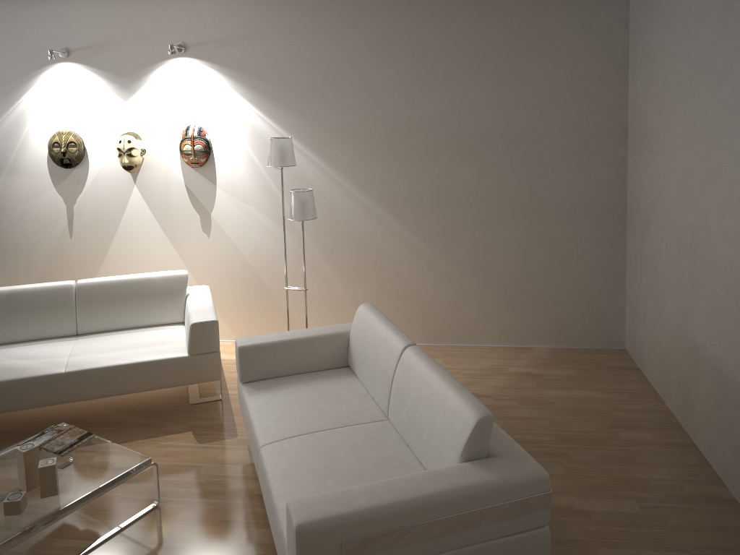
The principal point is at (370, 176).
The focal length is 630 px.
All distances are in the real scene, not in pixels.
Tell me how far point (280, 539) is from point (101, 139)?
3759mm

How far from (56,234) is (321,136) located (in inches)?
93.9

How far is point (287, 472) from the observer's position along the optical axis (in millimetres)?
2538

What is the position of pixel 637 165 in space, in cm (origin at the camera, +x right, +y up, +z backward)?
(185, 8, -437)

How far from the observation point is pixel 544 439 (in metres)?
3.49

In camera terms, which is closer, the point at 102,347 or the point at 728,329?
the point at 728,329

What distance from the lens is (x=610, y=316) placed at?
4742 millimetres

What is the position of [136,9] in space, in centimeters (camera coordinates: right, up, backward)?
(-183, 131, -495)

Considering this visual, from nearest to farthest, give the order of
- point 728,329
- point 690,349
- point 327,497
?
point 327,497
point 728,329
point 690,349

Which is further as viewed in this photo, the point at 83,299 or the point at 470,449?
the point at 83,299

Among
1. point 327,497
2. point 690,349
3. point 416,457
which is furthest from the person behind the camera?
point 690,349

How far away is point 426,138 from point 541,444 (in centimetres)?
225

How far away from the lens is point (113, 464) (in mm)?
2900

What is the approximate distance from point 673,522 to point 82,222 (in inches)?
180

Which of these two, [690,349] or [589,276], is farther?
[589,276]

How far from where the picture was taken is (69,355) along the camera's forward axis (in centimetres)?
385

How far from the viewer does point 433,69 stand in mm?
4715

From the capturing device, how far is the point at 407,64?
4.73 m

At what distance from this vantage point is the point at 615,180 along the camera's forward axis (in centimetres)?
464

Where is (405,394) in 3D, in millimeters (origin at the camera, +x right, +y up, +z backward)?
(154, -956, -2775)

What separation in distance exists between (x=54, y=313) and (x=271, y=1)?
2.68 metres

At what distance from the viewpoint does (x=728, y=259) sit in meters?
2.96

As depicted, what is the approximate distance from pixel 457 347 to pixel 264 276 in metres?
1.61
